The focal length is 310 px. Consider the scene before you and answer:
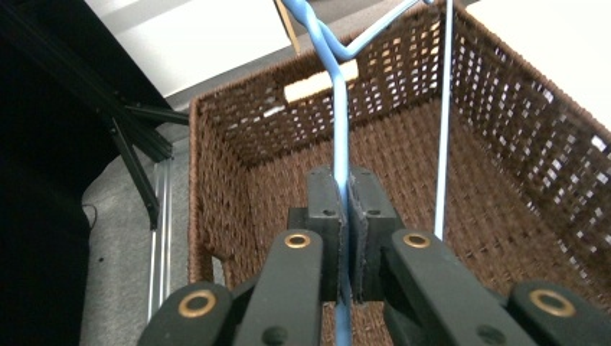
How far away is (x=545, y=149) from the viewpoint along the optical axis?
0.742 ft

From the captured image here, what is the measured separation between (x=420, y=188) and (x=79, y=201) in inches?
54.74

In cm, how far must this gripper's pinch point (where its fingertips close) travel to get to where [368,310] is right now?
19.4

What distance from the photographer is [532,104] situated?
0.727ft

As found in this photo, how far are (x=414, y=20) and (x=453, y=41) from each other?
0.041 m

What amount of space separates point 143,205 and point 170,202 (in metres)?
0.125

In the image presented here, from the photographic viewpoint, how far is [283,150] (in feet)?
1.247

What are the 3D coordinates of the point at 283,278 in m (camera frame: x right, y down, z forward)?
(-0.004, 0.020, 0.060)

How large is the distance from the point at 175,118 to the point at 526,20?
3.762 feet

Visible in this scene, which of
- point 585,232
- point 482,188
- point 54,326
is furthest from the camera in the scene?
point 54,326

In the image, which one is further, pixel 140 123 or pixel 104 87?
pixel 140 123

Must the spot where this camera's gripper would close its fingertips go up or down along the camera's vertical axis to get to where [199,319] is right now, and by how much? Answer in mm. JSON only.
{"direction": "down", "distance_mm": 18}

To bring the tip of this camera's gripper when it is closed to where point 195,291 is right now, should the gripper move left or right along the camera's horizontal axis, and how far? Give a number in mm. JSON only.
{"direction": "left", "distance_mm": 31}

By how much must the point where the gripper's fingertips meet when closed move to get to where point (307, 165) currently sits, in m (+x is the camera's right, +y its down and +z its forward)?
(-0.007, -0.017, 0.251)

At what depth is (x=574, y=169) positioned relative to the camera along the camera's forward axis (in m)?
0.206

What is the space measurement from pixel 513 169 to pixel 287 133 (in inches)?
8.95

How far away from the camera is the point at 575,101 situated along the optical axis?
0.188 meters

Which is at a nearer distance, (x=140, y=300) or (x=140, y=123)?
(x=140, y=300)

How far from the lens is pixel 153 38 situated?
126.1 centimetres

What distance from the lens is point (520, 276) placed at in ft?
0.813

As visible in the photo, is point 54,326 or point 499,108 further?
point 54,326

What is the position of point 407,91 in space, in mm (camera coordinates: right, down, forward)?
(115, -93, 356)

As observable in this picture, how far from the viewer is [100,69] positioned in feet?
3.342

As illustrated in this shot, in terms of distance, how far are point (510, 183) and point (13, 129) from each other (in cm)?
129.2

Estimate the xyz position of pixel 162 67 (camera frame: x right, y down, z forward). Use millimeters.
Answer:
(-630, -466, 1365)

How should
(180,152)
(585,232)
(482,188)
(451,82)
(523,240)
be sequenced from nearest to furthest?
(585,232), (523,240), (482,188), (451,82), (180,152)

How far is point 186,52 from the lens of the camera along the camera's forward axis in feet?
4.399
